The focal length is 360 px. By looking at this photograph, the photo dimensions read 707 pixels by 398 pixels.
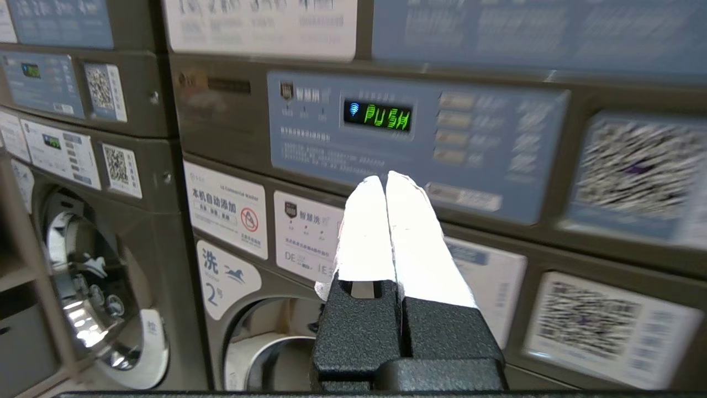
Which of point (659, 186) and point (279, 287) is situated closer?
point (659, 186)

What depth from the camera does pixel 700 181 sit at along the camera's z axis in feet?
0.795

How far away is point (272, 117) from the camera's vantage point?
0.402m

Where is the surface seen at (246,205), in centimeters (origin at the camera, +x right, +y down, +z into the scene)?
(-13.8, 1.0, 47.7)

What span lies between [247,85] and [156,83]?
0.239 metres

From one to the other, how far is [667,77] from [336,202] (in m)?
0.294

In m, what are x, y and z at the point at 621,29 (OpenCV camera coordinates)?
(0.185, -0.114, 0.238)

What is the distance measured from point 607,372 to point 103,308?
41.28 inches

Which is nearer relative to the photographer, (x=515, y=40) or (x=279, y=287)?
(x=515, y=40)

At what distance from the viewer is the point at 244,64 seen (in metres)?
0.401

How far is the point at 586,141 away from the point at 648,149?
1.52 inches

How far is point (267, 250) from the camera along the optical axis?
0.483 meters

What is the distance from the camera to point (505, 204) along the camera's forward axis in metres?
0.309

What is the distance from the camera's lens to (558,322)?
32.2cm

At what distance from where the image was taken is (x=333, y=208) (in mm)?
404

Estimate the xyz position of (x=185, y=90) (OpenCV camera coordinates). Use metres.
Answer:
(-0.217, -0.141, 0.472)

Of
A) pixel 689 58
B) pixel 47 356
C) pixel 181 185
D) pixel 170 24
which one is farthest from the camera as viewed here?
pixel 47 356

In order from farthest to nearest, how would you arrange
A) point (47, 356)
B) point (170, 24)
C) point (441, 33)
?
point (47, 356), point (170, 24), point (441, 33)

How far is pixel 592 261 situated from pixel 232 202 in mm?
419

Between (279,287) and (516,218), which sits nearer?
(516,218)

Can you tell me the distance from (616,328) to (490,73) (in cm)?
24.3

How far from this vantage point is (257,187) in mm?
454

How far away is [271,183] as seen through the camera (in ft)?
1.443
